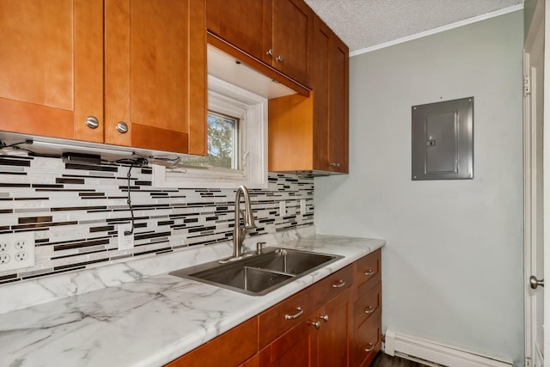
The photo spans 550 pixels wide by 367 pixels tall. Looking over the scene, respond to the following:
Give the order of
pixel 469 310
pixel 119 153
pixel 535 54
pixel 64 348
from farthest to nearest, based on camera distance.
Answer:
pixel 469 310 > pixel 535 54 > pixel 119 153 > pixel 64 348

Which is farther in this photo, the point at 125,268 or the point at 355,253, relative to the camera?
the point at 355,253

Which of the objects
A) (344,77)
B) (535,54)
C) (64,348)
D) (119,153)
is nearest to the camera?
(64,348)

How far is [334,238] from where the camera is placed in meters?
2.35

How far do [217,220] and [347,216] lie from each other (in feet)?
3.82

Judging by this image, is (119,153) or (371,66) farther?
(371,66)

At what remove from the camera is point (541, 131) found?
1450 millimetres

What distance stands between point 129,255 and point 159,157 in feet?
1.42

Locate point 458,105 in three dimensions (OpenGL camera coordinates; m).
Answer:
(1.21, 0.52, -2.04)

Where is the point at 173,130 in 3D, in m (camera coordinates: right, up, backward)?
(-0.35, 0.18, -1.05)

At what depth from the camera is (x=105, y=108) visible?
0.87 meters

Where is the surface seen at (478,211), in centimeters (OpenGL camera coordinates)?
(131, -18, -198)

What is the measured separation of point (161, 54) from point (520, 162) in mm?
2054

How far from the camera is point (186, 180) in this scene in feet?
5.06

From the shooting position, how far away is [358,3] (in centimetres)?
183

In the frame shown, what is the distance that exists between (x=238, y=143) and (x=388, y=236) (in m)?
1.30

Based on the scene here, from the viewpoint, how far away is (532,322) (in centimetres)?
171

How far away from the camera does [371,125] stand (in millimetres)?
2363

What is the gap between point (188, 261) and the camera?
1495 mm

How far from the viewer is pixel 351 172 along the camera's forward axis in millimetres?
2447

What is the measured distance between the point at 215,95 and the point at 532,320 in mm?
2177

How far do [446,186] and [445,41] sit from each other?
98 centimetres

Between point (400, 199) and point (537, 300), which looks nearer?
point (537, 300)
